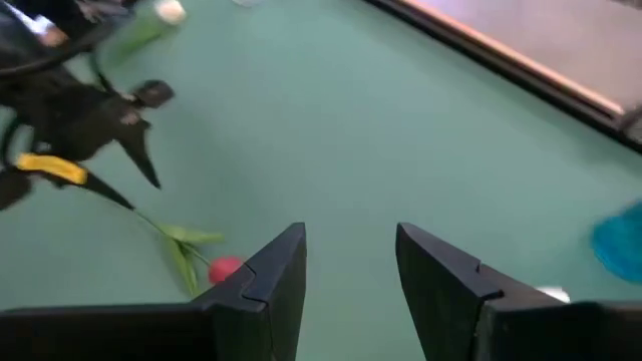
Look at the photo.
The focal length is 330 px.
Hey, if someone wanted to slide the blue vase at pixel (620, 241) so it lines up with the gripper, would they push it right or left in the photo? left
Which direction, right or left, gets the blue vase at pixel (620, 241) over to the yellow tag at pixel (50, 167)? left
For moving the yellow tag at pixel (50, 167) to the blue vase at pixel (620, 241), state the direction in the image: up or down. down
